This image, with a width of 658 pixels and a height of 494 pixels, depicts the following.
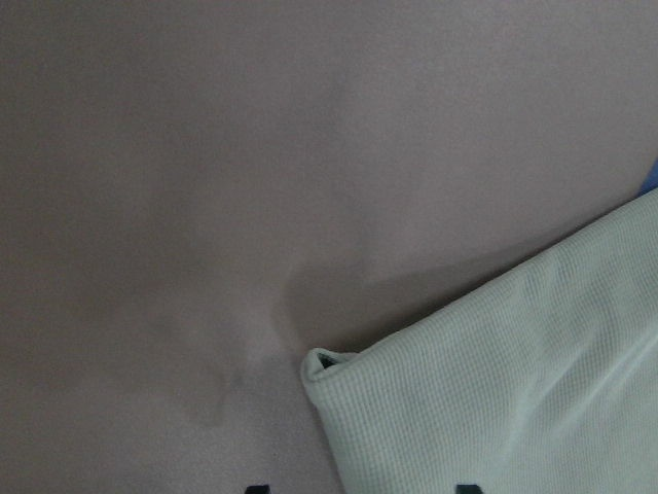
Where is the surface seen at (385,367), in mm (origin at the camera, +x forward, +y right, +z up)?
(183, 21, -45)

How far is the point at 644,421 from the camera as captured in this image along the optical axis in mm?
257

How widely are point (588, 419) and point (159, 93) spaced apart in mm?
246

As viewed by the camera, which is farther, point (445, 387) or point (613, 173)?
point (613, 173)

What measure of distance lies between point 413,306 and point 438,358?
23 millimetres

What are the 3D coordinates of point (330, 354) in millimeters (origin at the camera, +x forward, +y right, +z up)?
(182, 0, -40)

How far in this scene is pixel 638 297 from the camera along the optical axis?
0.784 ft

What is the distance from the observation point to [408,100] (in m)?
0.180

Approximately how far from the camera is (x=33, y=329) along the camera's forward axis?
0.494ft

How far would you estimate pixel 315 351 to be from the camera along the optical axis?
0.591ft

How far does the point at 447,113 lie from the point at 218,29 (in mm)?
89

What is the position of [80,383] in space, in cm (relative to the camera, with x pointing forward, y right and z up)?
(15.8, -8.2, -4.4)

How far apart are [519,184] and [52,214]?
17.5 cm

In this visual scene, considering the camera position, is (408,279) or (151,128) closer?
(151,128)

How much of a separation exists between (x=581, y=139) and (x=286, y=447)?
179 mm

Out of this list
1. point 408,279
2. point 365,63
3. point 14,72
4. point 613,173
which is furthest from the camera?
point 613,173

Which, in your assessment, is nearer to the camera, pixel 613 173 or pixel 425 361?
pixel 425 361

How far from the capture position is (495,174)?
0.197 m

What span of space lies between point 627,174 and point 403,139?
0.116 m

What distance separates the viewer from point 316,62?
0.545 ft

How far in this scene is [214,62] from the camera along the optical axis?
15.5 centimetres

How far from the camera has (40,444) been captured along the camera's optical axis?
6.17 inches

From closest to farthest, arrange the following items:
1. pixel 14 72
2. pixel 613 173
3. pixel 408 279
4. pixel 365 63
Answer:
pixel 14 72 < pixel 365 63 < pixel 408 279 < pixel 613 173
